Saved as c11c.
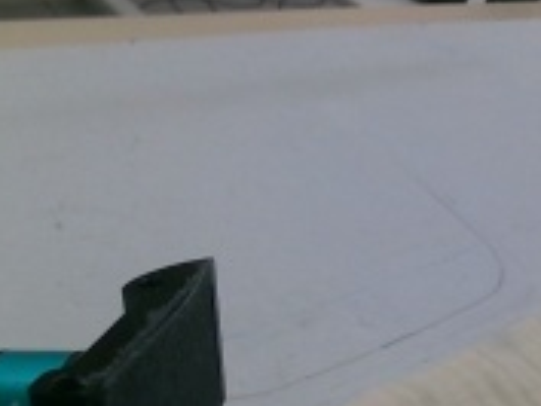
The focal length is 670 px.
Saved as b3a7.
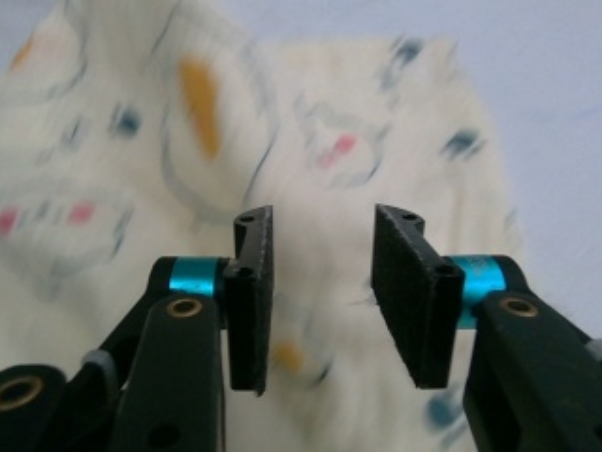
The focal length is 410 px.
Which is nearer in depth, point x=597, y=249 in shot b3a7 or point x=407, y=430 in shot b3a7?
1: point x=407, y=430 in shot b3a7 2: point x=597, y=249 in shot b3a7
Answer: 1
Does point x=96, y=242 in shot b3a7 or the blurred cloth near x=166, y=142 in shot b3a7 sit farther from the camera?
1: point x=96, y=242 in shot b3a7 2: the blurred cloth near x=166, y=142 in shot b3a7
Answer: 2
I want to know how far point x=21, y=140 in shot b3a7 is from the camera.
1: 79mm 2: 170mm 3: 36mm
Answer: 2
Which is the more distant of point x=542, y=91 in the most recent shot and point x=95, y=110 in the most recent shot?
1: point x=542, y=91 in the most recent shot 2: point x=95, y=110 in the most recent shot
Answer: 1
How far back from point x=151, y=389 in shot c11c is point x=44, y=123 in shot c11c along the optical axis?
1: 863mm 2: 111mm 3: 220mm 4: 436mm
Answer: 3
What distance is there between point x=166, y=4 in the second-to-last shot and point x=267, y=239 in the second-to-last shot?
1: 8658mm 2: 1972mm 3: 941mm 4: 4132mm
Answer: 2
